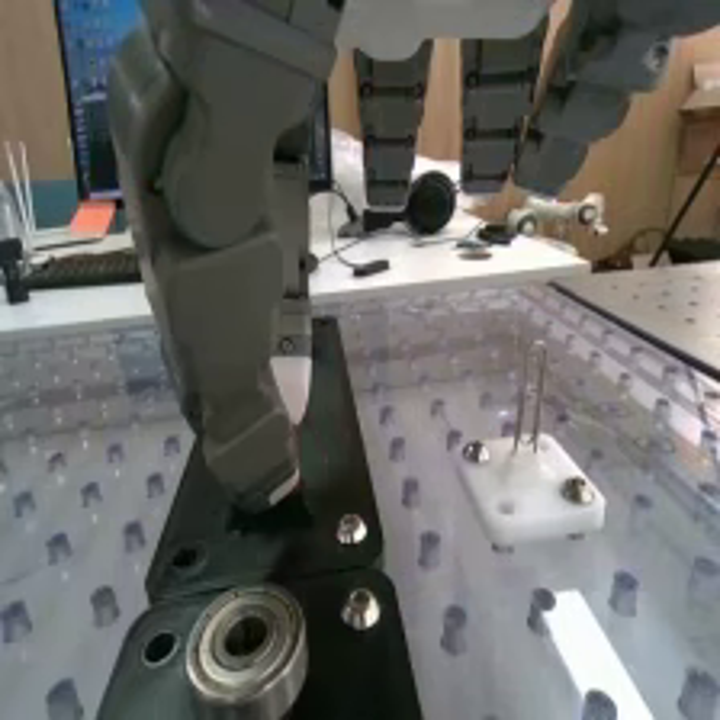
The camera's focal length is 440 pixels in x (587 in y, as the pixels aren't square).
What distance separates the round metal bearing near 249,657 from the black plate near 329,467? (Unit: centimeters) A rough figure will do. Somewhere around 8 cm.
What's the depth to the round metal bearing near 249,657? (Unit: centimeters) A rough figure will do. Roughly 8 cm.
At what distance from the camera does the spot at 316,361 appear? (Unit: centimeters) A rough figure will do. Estimated at 24 cm.
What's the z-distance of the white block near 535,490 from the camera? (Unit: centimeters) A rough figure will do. Estimated at 15 cm.
